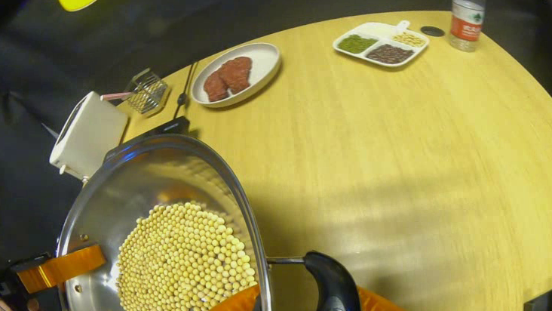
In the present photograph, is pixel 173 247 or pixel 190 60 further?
pixel 190 60

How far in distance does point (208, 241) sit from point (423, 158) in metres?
0.259

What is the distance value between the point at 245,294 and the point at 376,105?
31.9cm

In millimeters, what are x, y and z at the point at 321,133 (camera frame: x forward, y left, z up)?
(334, -63, 36)

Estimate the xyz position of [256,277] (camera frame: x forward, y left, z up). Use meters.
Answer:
(0.157, 0.017, -0.100)

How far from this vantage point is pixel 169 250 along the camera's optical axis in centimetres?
19.9

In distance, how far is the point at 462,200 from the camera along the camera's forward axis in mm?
205

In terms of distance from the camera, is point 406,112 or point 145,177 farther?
point 406,112

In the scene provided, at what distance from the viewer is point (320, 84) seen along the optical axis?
1.300ft

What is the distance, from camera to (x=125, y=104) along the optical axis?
0.723 m

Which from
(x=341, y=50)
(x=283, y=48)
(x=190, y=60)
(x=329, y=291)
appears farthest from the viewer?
(x=190, y=60)

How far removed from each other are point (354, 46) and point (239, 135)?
0.952 feet

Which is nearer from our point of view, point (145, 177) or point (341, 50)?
point (145, 177)

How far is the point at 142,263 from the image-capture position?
0.661 ft

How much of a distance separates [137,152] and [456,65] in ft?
1.616

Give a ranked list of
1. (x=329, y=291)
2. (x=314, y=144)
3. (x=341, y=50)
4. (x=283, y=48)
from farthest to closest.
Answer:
(x=283, y=48), (x=341, y=50), (x=314, y=144), (x=329, y=291)

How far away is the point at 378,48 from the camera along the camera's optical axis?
386 mm

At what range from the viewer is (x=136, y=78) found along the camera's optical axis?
0.537m

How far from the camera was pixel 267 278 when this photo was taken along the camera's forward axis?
0.328 feet

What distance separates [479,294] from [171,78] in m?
0.839

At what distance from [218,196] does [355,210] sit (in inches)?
6.01

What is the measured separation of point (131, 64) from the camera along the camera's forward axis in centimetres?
61.4

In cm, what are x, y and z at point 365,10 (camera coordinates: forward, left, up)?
(51.2, -21.6, 45.3)
